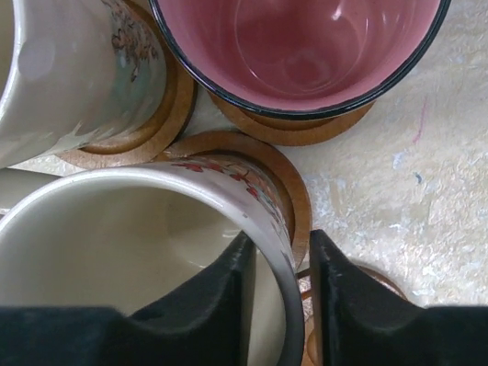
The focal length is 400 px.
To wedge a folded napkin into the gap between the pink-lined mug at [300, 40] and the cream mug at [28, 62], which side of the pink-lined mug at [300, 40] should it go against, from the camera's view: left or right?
left
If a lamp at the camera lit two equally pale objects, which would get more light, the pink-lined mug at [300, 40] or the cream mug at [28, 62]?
the cream mug
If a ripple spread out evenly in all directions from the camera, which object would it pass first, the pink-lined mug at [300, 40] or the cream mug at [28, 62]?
the cream mug
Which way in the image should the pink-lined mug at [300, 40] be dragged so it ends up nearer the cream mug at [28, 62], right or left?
left
